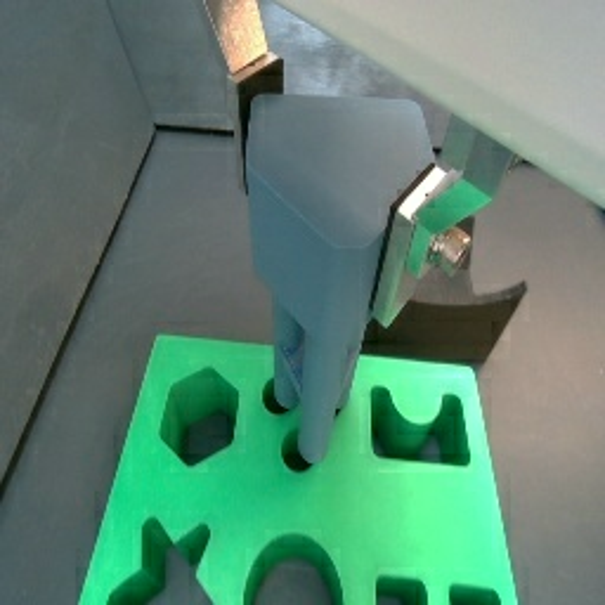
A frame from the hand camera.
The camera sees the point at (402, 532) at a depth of 21.1cm.
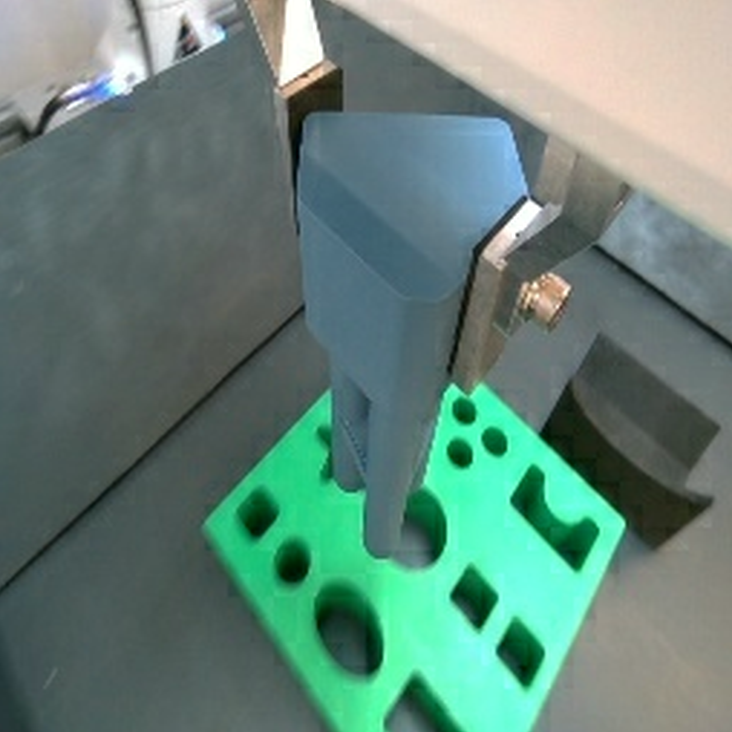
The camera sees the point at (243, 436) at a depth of 42.5cm.
